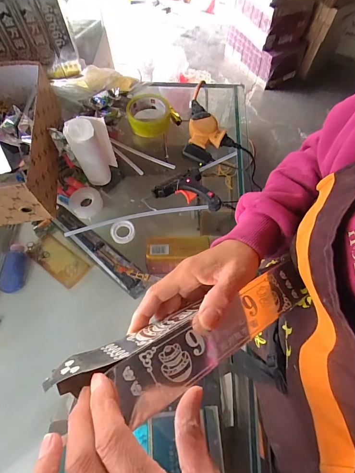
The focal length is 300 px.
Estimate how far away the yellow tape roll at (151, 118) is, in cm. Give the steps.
Endpoints: (148, 92), (148, 138)
True size ≈ 10.2 cm
Size in pixels = 138 - 92 = 46 px
Depth = focal length * true size / size in pixels = 300 * 10.2 / 46 = 66.5 cm
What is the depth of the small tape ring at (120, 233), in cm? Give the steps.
Endpoints: (109, 232), (135, 232)
True size ≈ 4.6 cm
Size in pixels = 135 - 109 = 26 px
Depth = focal length * true size / size in pixels = 300 * 4.6 / 26 = 53.1 cm
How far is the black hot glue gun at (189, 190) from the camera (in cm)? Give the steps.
Endpoints: (152, 189), (221, 205)
True size ≈ 13.5 cm
Size in pixels = sqrt((221 - 152)^2 + (205 - 189)^2) = 71 px
Depth = focal length * true size / size in pixels = 300 * 13.5 / 71 = 57.0 cm
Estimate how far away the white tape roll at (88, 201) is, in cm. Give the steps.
Endpoints: (68, 203), (103, 203)
True size ≈ 6.5 cm
Size in pixels = 103 - 68 = 35 px
Depth = focal length * true size / size in pixels = 300 * 6.5 / 35 = 55.7 cm
